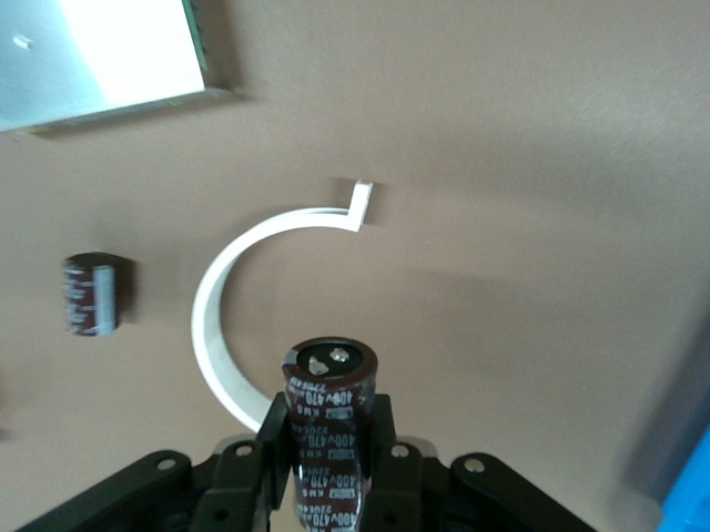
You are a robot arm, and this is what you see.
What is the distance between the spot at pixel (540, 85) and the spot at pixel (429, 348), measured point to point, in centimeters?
16.6 cm
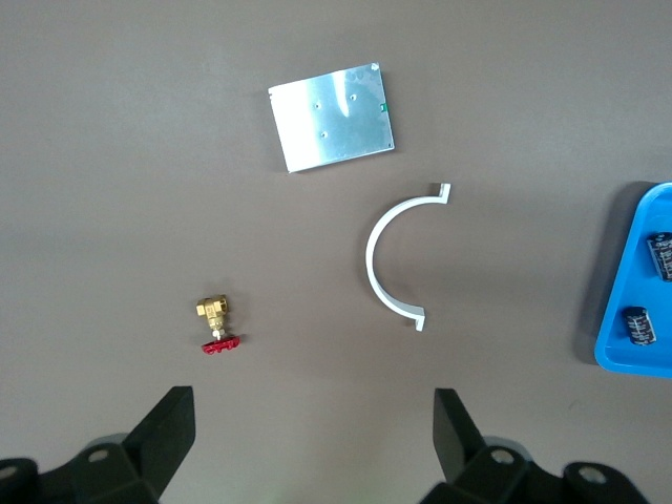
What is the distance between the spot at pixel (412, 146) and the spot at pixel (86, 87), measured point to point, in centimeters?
41.2 cm
